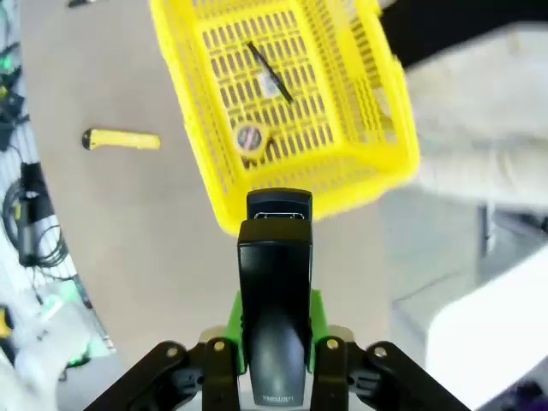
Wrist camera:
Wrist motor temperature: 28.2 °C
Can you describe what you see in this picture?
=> A gripper holds a stapler over a table with a plastic basket containing a pen-like object and a round roll, while a utility knife lies nearby and cables are visible off to the side.
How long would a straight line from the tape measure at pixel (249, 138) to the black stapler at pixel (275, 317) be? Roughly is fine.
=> The direct distance between the tape measure at pixel (249, 138) and the black stapler at pixel (275, 317) works out to 39 centimeters.
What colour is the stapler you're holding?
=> The stapler is black.
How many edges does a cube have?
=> A cube has 12 edges.
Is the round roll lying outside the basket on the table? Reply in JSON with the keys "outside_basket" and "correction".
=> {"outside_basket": false, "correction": "The round roll is inside the basket."}
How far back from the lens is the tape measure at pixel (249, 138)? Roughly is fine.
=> The camera's distance to the tape measure at pixel (249, 138) comes out to 48 centimeters.
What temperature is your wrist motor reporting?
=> Your wrist motor is reporting 28.2 °C.
